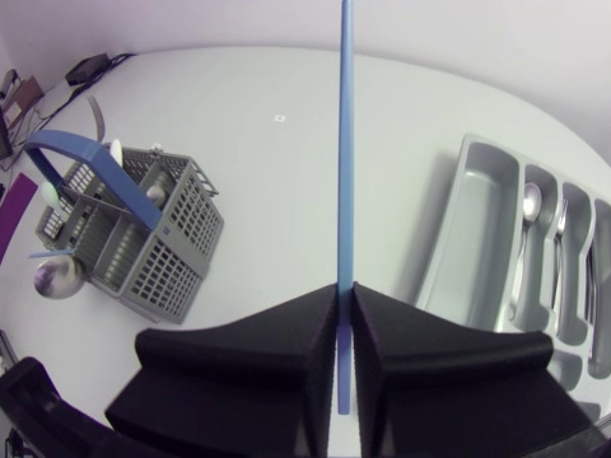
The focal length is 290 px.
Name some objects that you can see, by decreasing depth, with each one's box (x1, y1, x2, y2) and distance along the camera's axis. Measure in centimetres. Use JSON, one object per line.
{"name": "metal spoon", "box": [509, 182, 542, 321], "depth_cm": 34.1}
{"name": "metal spoon", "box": [146, 184, 167, 209], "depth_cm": 25.9}
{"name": "gray dishwasher cutlery basket", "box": [24, 131, 224, 323], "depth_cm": 24.9}

